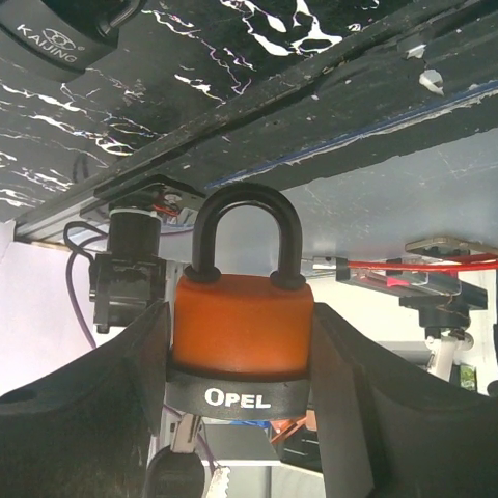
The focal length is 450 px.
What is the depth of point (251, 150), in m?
0.406
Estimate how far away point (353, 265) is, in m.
0.803
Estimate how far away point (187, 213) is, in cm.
58.4
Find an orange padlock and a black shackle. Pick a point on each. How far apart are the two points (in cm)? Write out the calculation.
Orange padlock: pixel (242, 313), depth ≈ 13.1 cm
Black shackle: pixel (245, 194), depth ≈ 13.5 cm
Offset across the image ≈ 3.5 cm
Depth offset = 13.5 - 13.1 = 0.4 cm
Distance = √(offset across the image² + depth offset²) = √(3.5² + 0.4²) = 3.5 cm
